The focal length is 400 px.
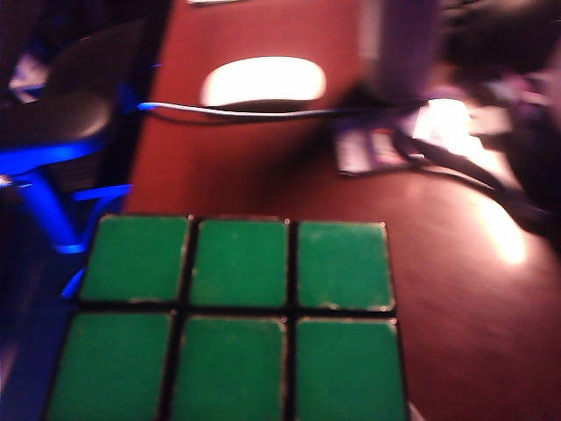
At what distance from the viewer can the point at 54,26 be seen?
1238 mm

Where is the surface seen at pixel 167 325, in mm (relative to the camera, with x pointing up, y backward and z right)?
(-20, -68, -20)

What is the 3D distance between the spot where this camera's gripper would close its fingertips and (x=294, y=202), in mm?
227

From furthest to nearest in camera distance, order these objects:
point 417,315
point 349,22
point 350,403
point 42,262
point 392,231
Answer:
point 42,262, point 349,22, point 392,231, point 417,315, point 350,403

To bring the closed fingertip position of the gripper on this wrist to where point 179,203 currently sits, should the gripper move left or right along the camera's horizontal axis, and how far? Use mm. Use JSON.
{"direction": "left", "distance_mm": 81}

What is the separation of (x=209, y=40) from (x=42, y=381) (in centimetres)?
101.3

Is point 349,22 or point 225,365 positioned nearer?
point 225,365

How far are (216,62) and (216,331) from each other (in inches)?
16.43

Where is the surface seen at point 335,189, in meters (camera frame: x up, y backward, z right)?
(0.016, -0.320, 0.040)

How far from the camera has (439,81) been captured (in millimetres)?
361

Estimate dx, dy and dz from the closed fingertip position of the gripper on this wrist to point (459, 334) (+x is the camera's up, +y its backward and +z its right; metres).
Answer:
(-0.039, -0.149, 0.115)

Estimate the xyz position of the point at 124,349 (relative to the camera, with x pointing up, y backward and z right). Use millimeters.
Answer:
(-23, -66, -27)

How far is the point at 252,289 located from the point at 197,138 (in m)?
0.32

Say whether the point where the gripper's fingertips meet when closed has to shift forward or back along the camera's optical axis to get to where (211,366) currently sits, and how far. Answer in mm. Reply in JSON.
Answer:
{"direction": "back", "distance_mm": 30}

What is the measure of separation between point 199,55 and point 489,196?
1.095 feet

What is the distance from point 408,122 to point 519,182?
3.88 inches

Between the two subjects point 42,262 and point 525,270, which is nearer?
point 525,270

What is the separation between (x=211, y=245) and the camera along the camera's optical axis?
0.249 feet

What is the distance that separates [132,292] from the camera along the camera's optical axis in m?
0.07

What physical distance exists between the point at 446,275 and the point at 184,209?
0.679 feet

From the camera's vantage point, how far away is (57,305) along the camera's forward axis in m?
1.15

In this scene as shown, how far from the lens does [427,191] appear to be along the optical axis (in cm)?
30.6

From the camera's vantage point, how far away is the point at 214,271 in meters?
0.07

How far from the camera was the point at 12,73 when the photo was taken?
0.77m

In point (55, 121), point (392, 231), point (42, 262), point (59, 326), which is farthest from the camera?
point (42, 262)

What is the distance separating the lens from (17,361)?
1069 millimetres

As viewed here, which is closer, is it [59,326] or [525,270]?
[525,270]
